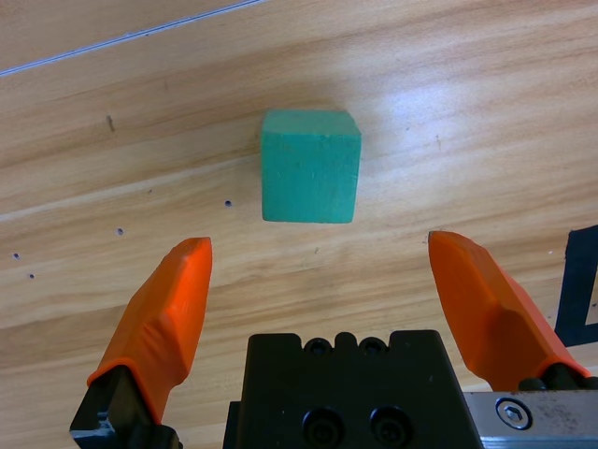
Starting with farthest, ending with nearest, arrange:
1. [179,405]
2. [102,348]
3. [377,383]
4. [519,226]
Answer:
[179,405]
[102,348]
[519,226]
[377,383]

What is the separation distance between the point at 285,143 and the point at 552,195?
0.16 meters

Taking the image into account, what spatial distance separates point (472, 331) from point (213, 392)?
23.7 cm

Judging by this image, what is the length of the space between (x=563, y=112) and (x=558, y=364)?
0.15 m

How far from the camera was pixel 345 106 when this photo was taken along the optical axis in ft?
0.59

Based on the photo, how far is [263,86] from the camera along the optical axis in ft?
0.57

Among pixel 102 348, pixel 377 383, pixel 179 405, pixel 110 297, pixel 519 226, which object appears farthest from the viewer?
pixel 179 405

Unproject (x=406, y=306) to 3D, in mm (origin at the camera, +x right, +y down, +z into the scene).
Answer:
(72, 52, 243)

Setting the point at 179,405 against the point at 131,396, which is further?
the point at 179,405

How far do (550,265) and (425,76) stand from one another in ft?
0.48

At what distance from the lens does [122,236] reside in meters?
0.21

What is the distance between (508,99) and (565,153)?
0.154ft

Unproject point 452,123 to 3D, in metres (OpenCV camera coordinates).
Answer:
(0.077, -0.052, 0.183)

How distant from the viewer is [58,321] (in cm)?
24.8

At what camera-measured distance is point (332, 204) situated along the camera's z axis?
6.25 inches

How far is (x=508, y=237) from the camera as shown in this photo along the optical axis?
0.711ft

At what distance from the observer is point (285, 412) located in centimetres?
6.4

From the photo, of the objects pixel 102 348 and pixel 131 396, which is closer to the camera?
pixel 131 396

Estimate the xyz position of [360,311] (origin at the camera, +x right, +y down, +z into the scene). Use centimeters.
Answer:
(4.1, 5.6, 24.5)

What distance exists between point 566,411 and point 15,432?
15.98 inches

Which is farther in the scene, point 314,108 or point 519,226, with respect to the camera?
point 519,226

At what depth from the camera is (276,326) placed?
0.25 metres

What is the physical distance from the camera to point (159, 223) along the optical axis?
0.691 ft
